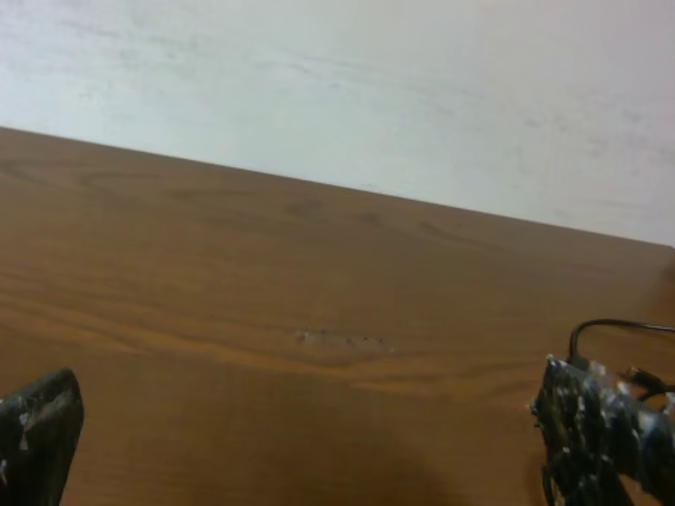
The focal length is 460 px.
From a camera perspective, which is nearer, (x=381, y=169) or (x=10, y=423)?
(x=10, y=423)

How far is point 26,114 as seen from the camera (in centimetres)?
53.7

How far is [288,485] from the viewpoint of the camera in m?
0.254

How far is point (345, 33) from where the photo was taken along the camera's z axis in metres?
0.517

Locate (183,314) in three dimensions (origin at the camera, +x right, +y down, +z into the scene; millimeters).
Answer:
(-121, 48, 349)

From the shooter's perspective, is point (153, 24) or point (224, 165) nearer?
point (153, 24)

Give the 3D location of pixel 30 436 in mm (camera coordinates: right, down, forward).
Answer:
(-52, 31, 72)

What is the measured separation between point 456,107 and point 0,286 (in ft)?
1.686

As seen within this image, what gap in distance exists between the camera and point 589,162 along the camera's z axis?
0.622 m

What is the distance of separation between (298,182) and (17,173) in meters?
0.329

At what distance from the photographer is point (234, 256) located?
16.91 inches

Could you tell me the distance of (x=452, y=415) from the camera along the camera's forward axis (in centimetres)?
32.7

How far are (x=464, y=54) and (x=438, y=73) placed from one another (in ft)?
0.116

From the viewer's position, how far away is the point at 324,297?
409 millimetres

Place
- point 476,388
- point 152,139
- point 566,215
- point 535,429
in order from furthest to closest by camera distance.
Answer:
point 566,215
point 152,139
point 476,388
point 535,429

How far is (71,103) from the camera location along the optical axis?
533 millimetres

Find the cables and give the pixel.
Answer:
[656,329]

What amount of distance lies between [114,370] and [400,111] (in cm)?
43.9
